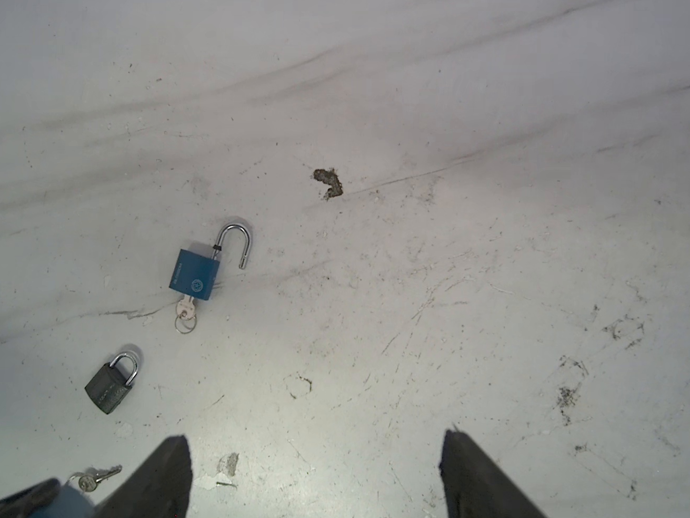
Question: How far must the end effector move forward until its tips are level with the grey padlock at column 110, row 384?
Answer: About 17.1 cm

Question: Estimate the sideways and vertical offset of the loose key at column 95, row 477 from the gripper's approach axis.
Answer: Left: 19.2 cm, down: 22.6 cm

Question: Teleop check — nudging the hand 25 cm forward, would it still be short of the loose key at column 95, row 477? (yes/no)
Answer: No

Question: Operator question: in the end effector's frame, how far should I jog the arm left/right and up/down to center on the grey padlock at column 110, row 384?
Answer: Left: 17.6 cm, down: 15.4 cm

